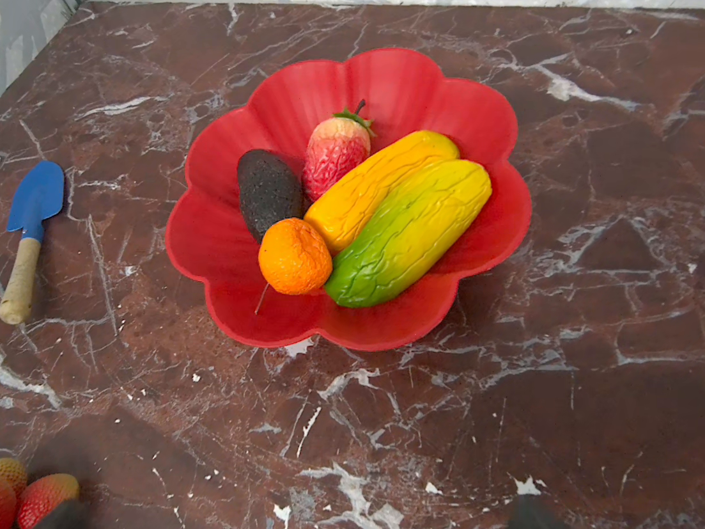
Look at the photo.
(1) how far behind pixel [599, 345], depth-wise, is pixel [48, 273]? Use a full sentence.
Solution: Along the depth axis, pixel [48, 273] lies beyond pixel [599, 345] by 8.9 cm.
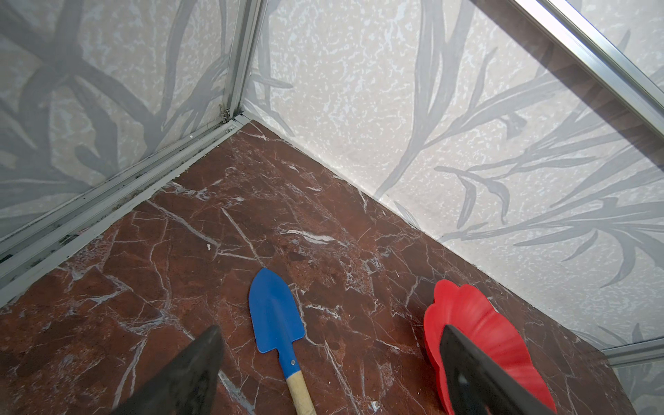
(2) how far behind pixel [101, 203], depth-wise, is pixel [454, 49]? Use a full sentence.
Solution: Along the depth axis, pixel [454, 49] lies beyond pixel [101, 203] by 7.8 cm.
